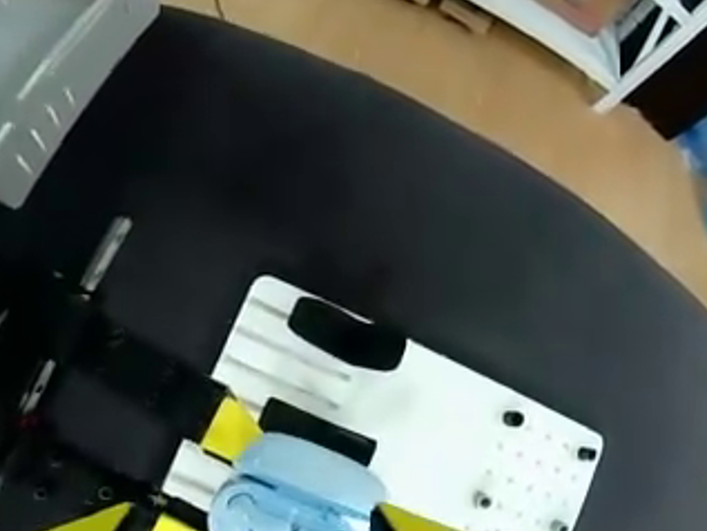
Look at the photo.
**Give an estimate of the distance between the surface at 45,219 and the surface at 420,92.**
The direct distance between the surface at 45,219 and the surface at 420,92 works out to 123.0 cm.

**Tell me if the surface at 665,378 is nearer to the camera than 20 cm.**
no

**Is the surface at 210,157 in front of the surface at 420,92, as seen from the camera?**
yes

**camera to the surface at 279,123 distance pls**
In this image, the depth of the surface at 279,123 is roughly 33.8 cm.

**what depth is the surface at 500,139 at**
The surface at 500,139 is at a depth of 135.1 cm.

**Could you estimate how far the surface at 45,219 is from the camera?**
In camera coordinates, the surface at 45,219 has a depth of 27.9 cm.

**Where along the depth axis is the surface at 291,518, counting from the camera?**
The photo places the surface at 291,518 at a depth of 12.3 cm.

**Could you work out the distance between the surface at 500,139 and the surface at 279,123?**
The distance of the surface at 500,139 from the surface at 279,123 is about 116.5 cm.

